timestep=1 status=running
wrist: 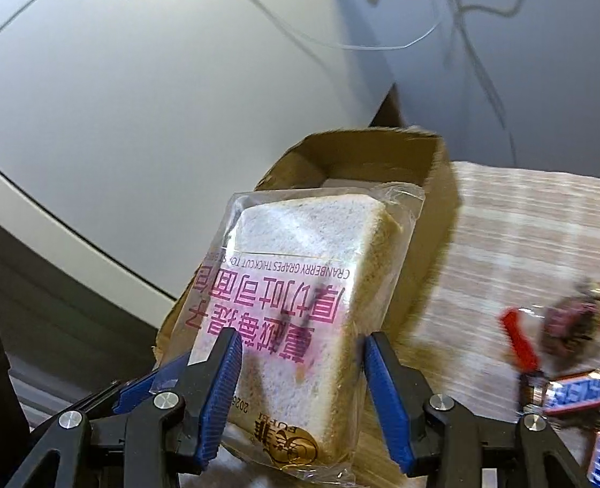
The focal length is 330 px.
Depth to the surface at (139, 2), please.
roughly 27.7 centimetres
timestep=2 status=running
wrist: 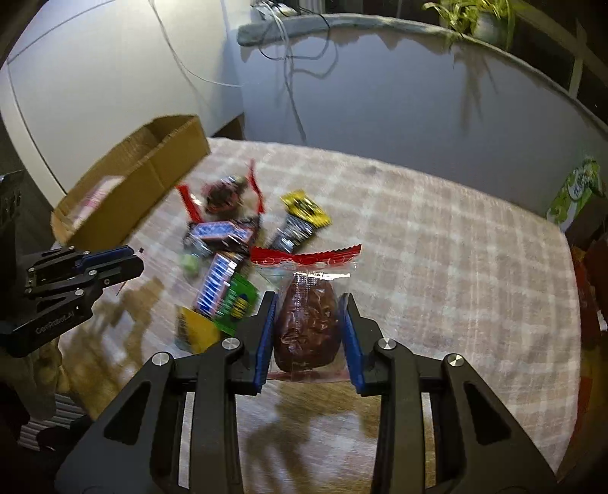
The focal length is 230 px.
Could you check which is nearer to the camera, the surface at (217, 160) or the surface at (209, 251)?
the surface at (209, 251)
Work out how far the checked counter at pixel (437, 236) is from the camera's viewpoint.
roughly 19.9 centimetres
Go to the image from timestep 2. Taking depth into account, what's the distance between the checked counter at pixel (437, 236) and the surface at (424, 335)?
roughly 9.8 centimetres
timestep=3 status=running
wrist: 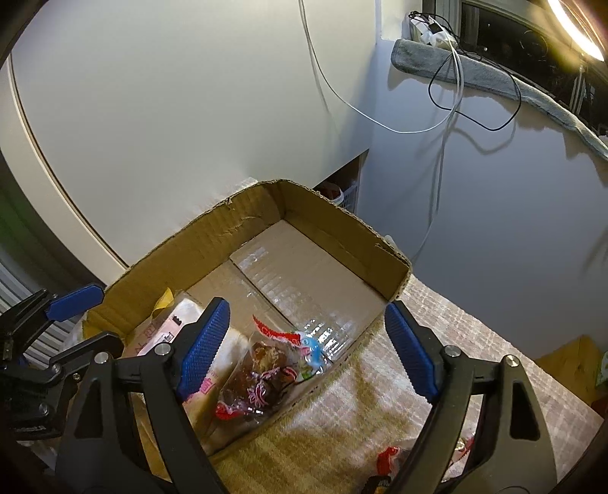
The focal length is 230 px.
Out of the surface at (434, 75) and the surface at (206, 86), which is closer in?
the surface at (206, 86)
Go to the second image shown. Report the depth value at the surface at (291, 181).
roughly 26.0 centimetres
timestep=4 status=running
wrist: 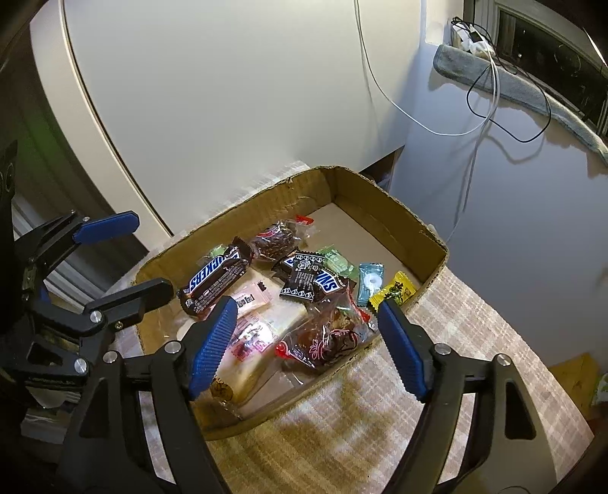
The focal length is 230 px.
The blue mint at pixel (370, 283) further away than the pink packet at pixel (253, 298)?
yes
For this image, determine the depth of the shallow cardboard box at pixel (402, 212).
roughly 20.7 centimetres
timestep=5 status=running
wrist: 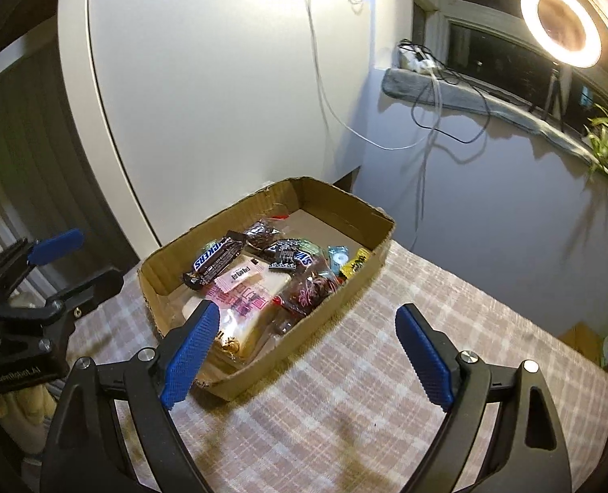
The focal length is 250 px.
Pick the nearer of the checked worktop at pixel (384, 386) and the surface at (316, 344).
the checked worktop at pixel (384, 386)
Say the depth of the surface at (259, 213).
roughly 33.2 centimetres
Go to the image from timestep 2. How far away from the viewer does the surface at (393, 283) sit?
roughly 17.7 centimetres
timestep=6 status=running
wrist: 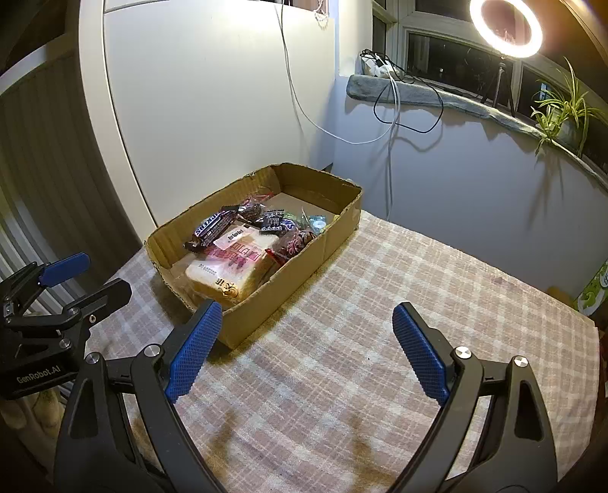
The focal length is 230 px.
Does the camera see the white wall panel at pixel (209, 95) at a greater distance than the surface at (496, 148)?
no
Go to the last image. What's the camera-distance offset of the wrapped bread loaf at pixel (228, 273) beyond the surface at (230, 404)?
roughly 6.1 centimetres
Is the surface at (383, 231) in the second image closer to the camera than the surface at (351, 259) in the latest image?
yes
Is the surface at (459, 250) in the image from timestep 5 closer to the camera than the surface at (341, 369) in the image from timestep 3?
no
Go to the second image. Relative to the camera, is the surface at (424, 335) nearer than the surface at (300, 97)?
yes
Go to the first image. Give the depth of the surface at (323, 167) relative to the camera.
roughly 35.3 centimetres
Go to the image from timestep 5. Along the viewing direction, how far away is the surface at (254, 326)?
roughly 21.2 centimetres
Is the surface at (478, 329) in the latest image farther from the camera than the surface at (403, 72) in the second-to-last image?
no
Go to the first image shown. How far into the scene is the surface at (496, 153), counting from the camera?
roughly 65.6 centimetres
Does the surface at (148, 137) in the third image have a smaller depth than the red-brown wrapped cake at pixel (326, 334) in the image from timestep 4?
no
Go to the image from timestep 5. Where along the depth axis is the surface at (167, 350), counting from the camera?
roughly 7.3 centimetres
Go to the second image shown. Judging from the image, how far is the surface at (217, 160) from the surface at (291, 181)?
roughly 12.8 centimetres
